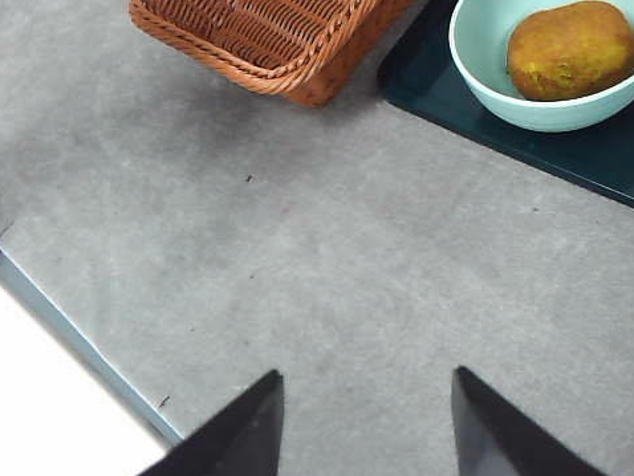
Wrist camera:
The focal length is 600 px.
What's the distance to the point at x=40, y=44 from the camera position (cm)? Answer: 60.0 cm
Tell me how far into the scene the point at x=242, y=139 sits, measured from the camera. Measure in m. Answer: 0.448 m
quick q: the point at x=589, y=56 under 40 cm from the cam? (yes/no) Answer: yes
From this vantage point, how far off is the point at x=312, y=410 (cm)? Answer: 33.5 cm
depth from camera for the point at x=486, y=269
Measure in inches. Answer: 13.1 in
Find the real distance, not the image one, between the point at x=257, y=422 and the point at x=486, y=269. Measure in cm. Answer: 25.6 cm
